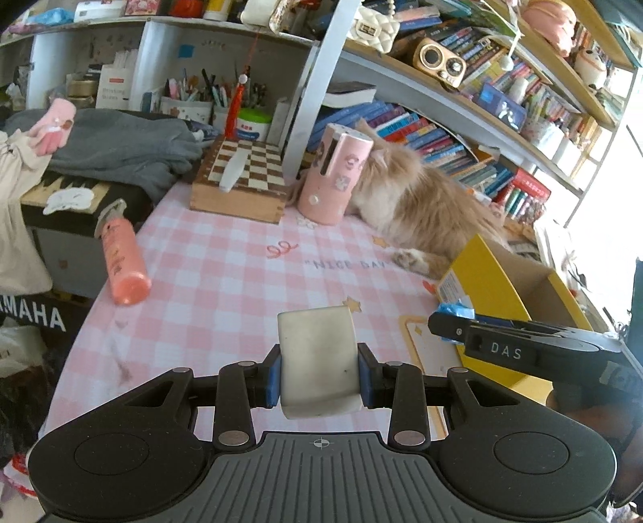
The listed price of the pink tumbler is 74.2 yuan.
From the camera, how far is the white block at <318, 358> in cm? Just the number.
12.8

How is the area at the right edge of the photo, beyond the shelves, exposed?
The area beyond the shelves at the right edge is very bright and overexposed.

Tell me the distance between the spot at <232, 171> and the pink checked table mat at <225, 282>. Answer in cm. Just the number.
19.6

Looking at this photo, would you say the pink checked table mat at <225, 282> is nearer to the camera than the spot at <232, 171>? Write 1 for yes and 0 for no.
1

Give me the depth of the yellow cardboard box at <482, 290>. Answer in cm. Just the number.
34.7

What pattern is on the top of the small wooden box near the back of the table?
A checkerboard pattern

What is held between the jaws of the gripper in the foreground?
A white rectangular block is held between the jaws.

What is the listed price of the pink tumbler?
The listed price of the pink tumbler is 74.2 yuan.

